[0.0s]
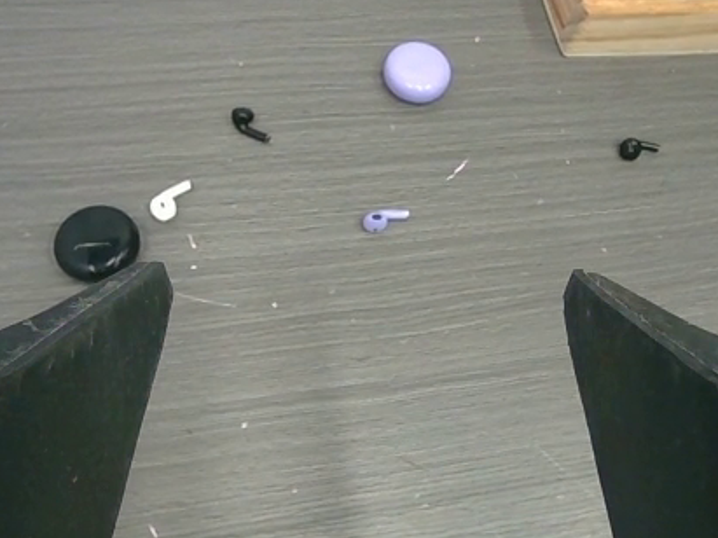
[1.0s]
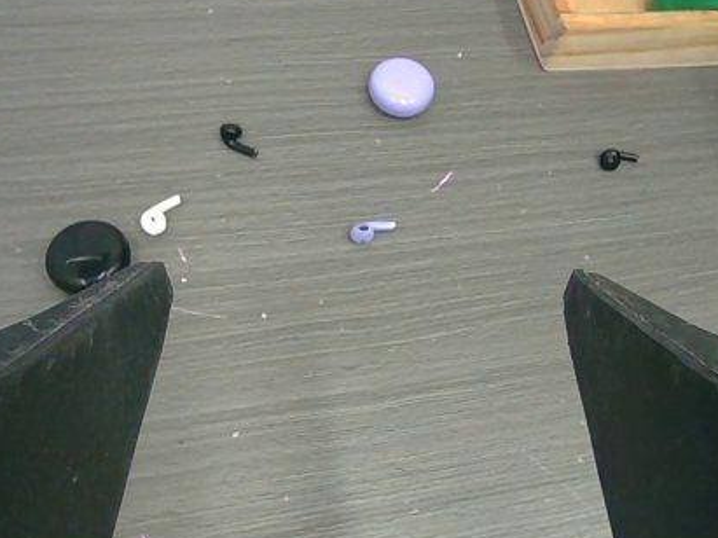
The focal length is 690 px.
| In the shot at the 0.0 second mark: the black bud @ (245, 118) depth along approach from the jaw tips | 26 cm. |
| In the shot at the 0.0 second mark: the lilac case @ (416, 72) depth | 49 cm. |
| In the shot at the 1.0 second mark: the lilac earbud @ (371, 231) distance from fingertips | 30 cm. |
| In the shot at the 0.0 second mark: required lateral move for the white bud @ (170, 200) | Left. |
